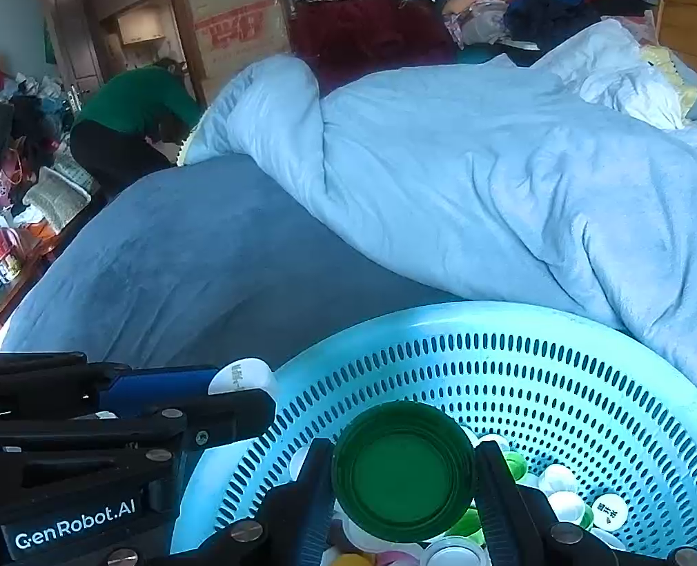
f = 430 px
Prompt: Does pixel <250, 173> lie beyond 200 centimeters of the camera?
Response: nope

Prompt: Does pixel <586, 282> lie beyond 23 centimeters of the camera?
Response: yep

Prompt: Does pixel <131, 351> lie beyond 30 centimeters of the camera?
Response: yep

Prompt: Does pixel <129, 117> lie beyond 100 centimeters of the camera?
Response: yep

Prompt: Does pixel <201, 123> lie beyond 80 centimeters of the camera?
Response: yep

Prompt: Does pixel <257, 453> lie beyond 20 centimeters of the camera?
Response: yep

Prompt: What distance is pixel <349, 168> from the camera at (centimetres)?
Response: 73.2

